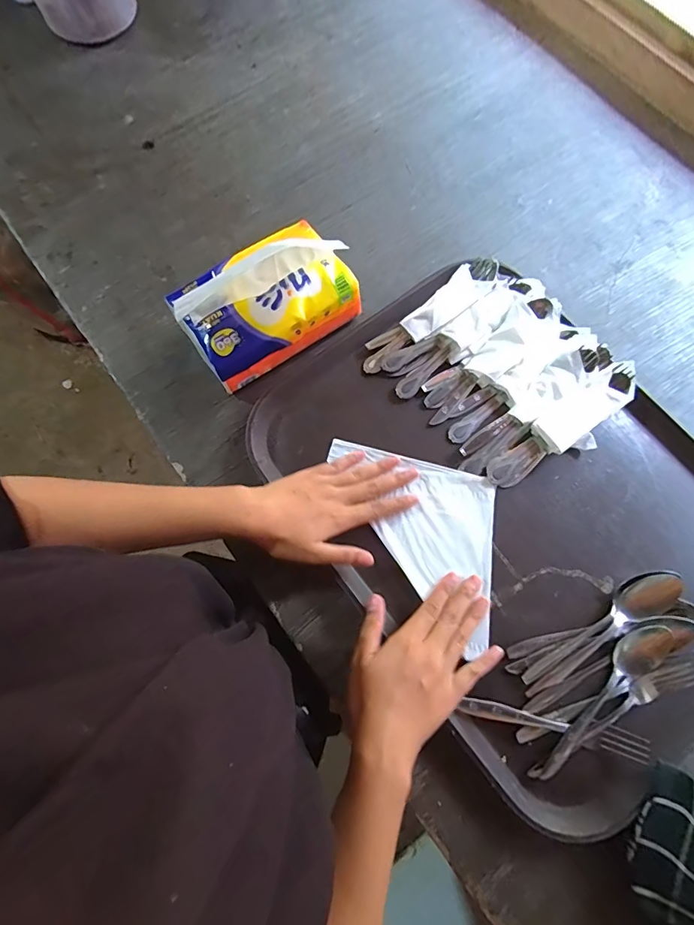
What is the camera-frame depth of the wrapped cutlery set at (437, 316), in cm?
48.8
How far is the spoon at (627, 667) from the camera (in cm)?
38.2
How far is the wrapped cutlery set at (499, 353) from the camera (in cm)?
46.8
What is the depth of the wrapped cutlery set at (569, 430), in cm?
44.4
